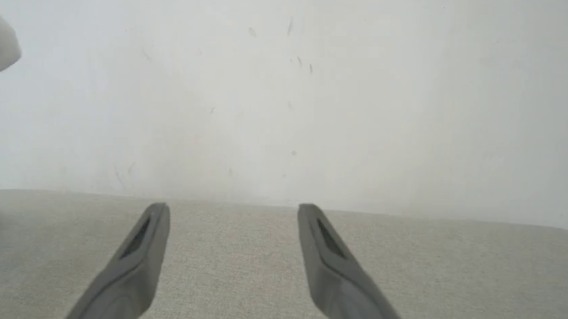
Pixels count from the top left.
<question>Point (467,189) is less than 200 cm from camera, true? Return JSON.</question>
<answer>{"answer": true}</answer>
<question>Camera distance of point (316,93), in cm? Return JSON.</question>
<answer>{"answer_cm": 59.5}</answer>
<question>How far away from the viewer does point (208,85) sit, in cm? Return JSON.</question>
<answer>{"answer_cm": 60.9}</answer>
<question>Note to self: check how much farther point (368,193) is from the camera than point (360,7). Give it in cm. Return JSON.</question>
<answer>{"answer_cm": 12.3}</answer>
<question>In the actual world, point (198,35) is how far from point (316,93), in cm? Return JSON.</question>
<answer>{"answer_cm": 22.9}</answer>
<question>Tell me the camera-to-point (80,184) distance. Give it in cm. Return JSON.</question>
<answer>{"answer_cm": 73.6}</answer>
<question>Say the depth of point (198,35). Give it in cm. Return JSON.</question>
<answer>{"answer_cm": 57.7}</answer>
